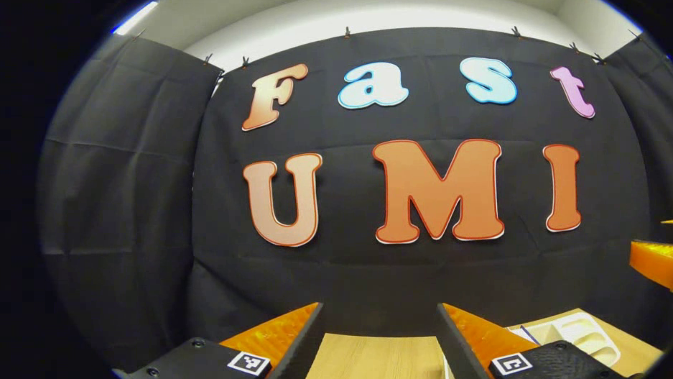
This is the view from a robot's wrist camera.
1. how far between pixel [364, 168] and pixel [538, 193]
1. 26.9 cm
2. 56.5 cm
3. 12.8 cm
2.
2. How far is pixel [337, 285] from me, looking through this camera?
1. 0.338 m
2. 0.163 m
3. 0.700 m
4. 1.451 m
3.
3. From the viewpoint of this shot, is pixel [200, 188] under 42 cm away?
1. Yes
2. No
2.
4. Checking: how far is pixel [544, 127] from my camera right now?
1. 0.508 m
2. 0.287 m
1.
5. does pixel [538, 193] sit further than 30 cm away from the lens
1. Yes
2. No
1.
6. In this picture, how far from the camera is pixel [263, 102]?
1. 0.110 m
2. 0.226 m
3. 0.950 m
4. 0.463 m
3.
